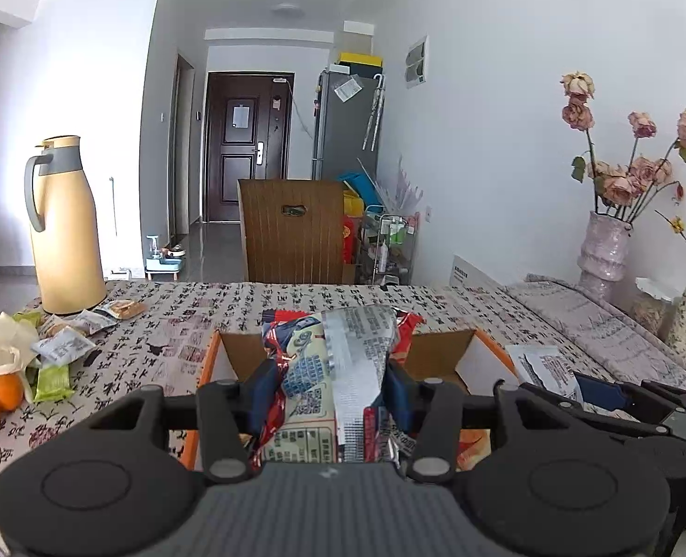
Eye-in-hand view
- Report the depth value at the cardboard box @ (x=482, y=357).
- About 40.7 centimetres from the camera.
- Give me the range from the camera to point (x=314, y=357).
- Close to 13.2 centimetres.
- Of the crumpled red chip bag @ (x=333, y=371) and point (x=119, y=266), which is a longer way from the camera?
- It's point (x=119, y=266).
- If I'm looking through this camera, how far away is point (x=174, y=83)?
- Maybe 275.4 centimetres.
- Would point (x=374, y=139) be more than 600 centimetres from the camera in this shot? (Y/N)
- N
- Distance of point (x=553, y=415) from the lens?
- I'd say 7.5 centimetres.
